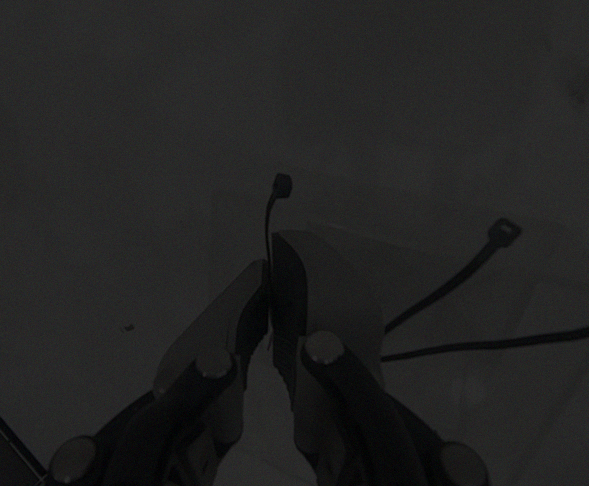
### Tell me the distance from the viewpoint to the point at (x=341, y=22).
It's roughly 118 mm from the lens.

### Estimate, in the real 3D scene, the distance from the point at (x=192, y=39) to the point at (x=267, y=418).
My estimate is 166 mm.

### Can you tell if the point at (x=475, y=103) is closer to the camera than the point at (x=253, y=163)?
Yes.

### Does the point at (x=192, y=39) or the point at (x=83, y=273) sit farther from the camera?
It would be the point at (x=83, y=273).

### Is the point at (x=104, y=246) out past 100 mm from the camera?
Yes.

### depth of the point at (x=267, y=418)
Close to 182 mm.

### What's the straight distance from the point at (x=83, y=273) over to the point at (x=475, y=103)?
Somewhere around 195 mm.

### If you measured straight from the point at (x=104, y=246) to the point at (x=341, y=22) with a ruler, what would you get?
146 mm or so.

